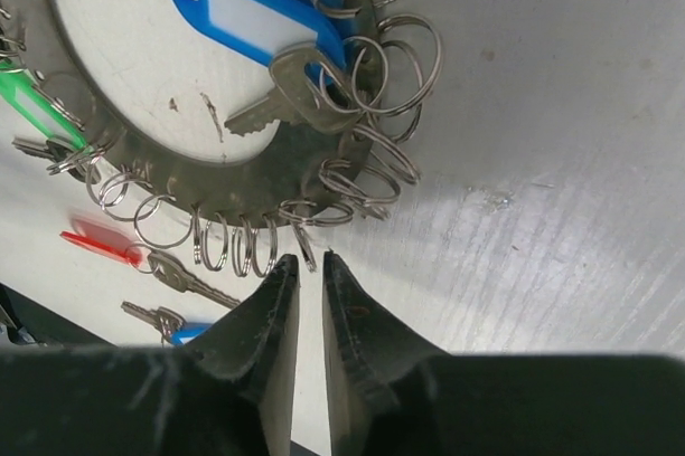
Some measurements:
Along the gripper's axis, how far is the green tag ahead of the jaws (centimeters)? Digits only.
8.0
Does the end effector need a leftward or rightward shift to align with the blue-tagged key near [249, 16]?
left
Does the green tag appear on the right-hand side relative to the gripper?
no
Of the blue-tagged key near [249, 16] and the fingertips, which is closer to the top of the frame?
the blue-tagged key near [249, 16]
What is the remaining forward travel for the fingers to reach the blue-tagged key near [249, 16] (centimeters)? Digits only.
3.0
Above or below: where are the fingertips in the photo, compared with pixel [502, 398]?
above
